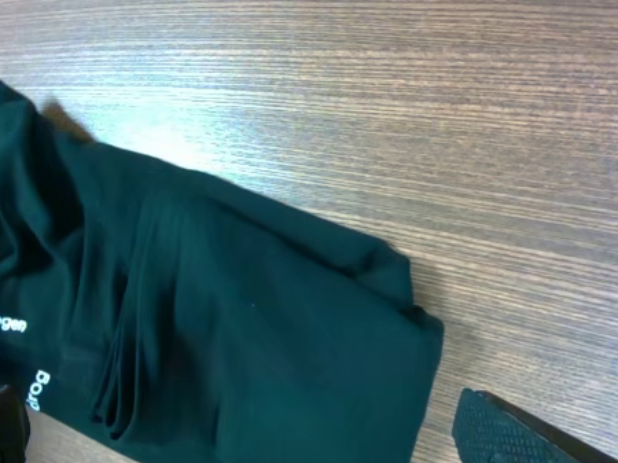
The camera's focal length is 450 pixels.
(1) What's the sideways correction so the jaws line up with the fabric located at (198,322)? Use a full sentence.
Solution: Centering the tool tip on the fabric located at (198,322) calls for a sideways translation of 3.2 centimetres left.
(2) Give the depth of the fabric located at (198,322) relative to the camera. Use a full sentence.
Solution: The z-distance from the camera to the fabric located at (198,322) is 26.1 centimetres.
